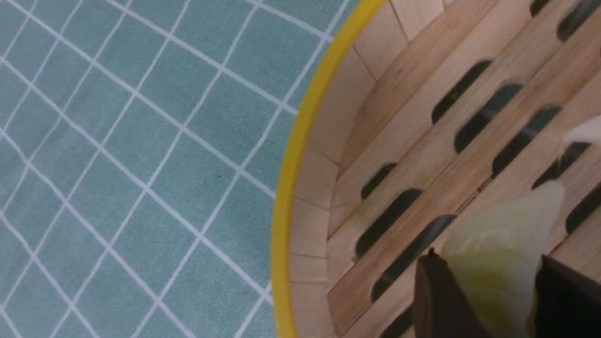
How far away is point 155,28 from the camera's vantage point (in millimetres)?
295

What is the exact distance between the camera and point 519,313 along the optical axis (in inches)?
4.22

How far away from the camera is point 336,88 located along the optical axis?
15.9 centimetres

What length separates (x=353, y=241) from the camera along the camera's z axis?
174 millimetres

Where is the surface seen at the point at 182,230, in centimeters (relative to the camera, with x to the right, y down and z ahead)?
(-6.4, 3.4, 24.3)

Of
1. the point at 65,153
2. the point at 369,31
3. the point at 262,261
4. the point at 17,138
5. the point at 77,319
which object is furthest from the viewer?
the point at 17,138

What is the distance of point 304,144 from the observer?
14.9 cm

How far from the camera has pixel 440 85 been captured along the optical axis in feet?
0.575

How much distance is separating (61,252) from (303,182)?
0.200 meters

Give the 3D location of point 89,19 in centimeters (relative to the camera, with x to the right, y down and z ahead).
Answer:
(-15.2, -10.8, 33.0)

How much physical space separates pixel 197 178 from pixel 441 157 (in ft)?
0.447

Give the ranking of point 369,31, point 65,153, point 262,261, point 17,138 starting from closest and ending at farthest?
point 369,31, point 262,261, point 65,153, point 17,138

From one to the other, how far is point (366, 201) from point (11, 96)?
31.0 centimetres

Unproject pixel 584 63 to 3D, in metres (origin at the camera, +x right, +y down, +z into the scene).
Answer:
(0.097, -0.036, 0.153)

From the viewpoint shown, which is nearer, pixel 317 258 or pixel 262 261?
pixel 317 258

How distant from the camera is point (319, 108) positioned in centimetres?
15.3

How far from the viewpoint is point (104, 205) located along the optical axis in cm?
27.4

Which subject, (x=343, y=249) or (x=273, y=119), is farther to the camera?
(x=273, y=119)

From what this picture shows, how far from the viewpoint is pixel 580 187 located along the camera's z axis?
144 mm

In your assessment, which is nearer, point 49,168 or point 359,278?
point 359,278

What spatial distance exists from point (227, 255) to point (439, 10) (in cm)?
15.0

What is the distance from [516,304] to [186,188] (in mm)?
184
